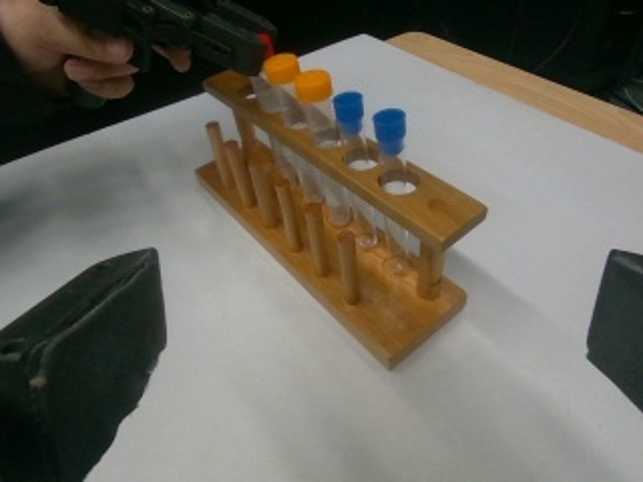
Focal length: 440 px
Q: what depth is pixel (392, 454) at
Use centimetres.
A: 22.0 centimetres
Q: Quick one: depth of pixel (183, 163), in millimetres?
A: 418 millimetres
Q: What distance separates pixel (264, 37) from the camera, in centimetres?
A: 27.4 centimetres
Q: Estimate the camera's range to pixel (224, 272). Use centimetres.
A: 31.7 centimetres
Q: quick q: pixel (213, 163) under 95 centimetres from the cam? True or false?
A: true
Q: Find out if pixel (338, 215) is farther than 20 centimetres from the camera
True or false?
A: true
